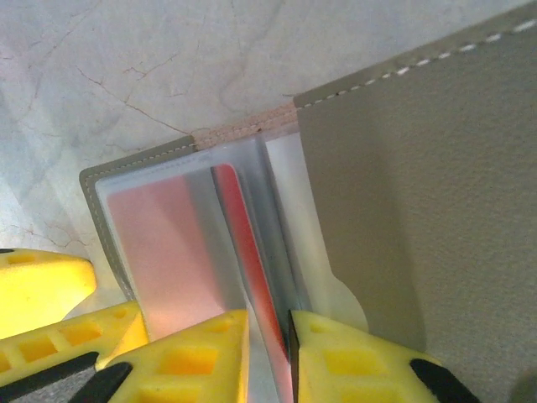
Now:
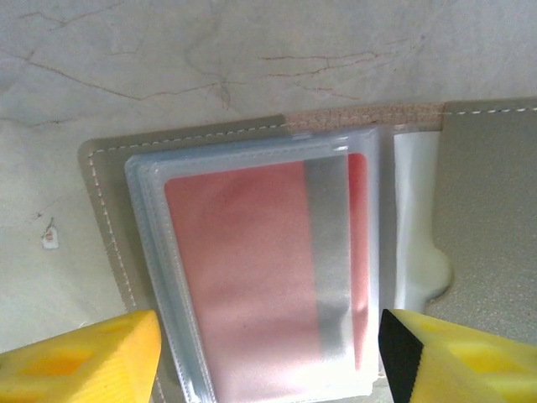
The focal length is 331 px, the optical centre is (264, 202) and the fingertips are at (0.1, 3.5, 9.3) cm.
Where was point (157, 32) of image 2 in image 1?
[200, 76]
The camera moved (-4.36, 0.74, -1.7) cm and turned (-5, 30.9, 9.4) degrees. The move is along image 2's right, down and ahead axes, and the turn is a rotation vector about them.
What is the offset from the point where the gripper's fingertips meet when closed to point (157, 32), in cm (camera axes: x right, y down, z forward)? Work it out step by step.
In image 1: (200, 76)
Lens distortion: small
Corrected for the turn = (200, 76) rotated by (5, -30.9, -9.4) degrees = (-77, 25)
Shift in x = -77 - 157 = -234 px
Pixels from centre = -77 - 264 = -341 px
Depth = (focal length * move right - pixels from centre * move ahead) / shift = (331 * (-4.36) - (-341) * (-1.7)) / (-234) = (-1443.16 - 579.7) / (-234) = -2022.86 / (-234) = 8.6 cm
Right of the camera = (x - centre x) * depth / focal length = (157 - 264) * 8.6 / 331 = -2.8 cm
Down from the camera = (y - centre y) * depth / focal length = (32 - 202) * 8.6 / 331 = -4.4 cm
Offset = (right, down, depth) - fingertips = (-2.8, -4.4, 8.6) - (0.1, 3.5, 9.3) = (-2.9, -7.9, -0.7) cm
Would closing now pinch that exact spot? no
